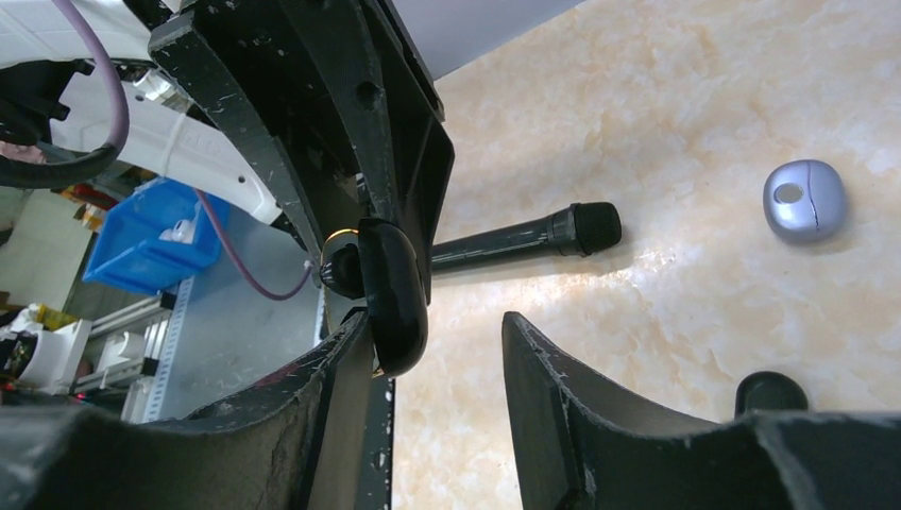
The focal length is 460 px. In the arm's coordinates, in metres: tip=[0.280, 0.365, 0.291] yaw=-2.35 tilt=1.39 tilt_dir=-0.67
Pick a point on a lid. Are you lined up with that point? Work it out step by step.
Lid: at (395, 296)
Going straight down, the gripper lands at: (622, 428)
Offset right in the picture ≈ -0.009 m
Offset up in the picture ≈ 0.006 m
Picture right, in the arm's axes = (cos(yaw), sin(yaw)) = (cos(-2.35), sin(-2.35)) = (-0.703, -0.711)
Picture up, in the arm's axes = (-sin(yaw), cos(yaw)) = (0.711, -0.703)
Move = offset right × picture right + offset up × picture up = -0.009 × (-0.703, -0.711) + 0.006 × (0.711, -0.703) = (0.011, 0.002) m
New position = tip + move = (0.280, 0.365) + (0.011, 0.002) = (0.291, 0.367) m
Length of the move = √(0.011² + 0.002²) = 0.011 m
Lined up (within 0.02 m)? 0.011 < 0.02, so yes
